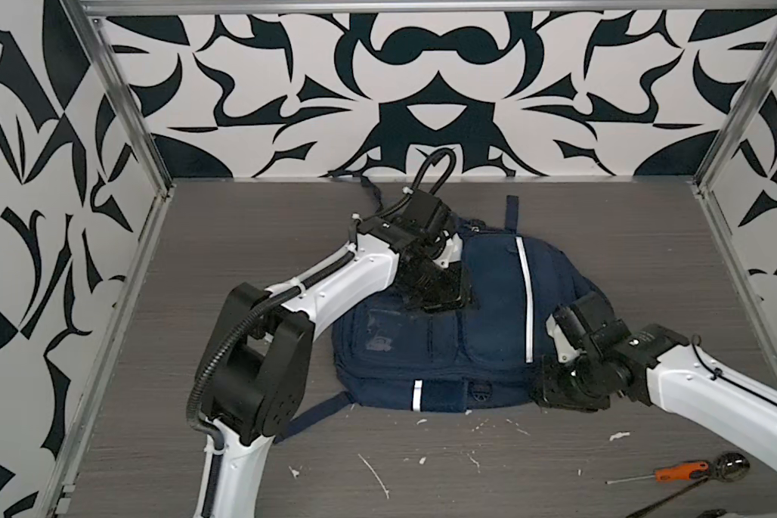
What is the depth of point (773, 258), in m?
1.053
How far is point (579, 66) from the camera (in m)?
1.092
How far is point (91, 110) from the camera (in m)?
1.055
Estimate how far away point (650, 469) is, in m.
0.850
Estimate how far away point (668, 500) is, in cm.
82.7
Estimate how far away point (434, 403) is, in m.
0.881
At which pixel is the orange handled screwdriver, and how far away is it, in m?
(673, 473), 0.844 m
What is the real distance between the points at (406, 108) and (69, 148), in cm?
60.7
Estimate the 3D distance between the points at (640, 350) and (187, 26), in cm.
90.1
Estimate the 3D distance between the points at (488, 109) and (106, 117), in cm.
73.9
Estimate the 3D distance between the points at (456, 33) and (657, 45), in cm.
37.3
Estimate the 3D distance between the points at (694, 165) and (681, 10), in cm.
39.2
